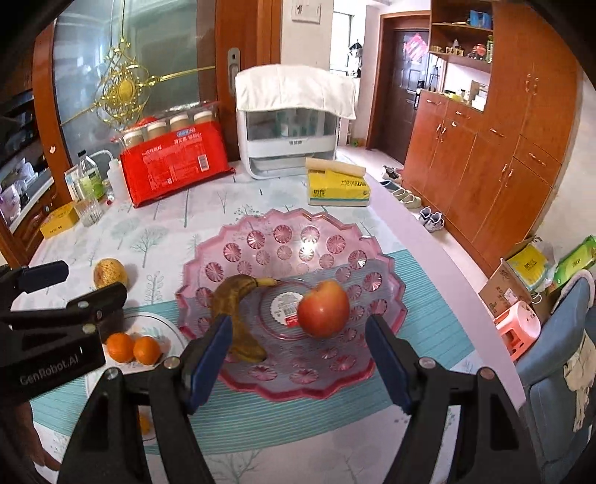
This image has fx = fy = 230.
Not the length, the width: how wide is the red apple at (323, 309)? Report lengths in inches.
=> 2.5 in
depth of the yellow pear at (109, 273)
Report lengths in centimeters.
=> 27.5 cm
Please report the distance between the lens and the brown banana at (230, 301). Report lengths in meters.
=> 0.249 m
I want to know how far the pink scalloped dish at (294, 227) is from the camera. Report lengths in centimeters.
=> 35.9 cm
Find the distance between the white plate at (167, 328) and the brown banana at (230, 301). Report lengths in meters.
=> 0.125 m
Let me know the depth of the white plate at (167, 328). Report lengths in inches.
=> 10.9 in
